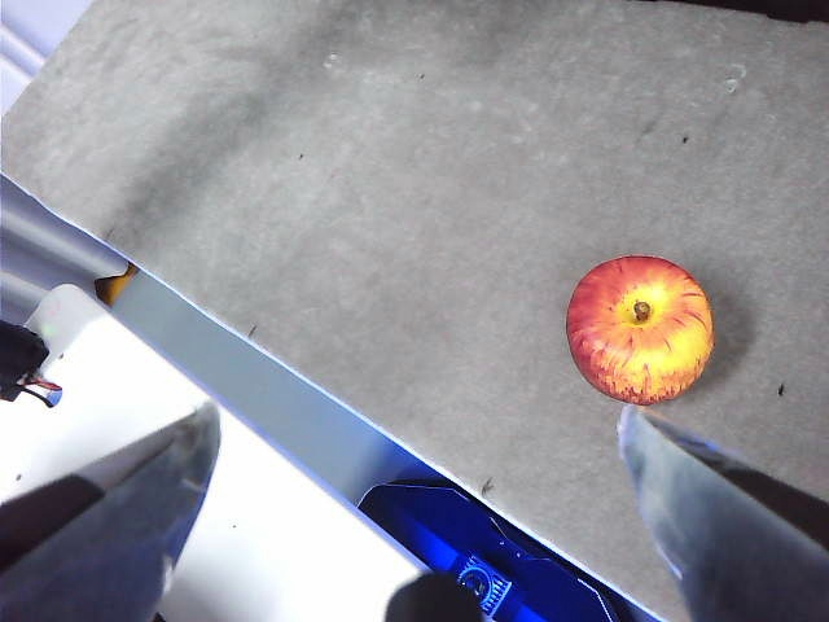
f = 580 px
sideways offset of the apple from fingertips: Right: 10.3 cm
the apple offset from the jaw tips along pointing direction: 13.8 cm
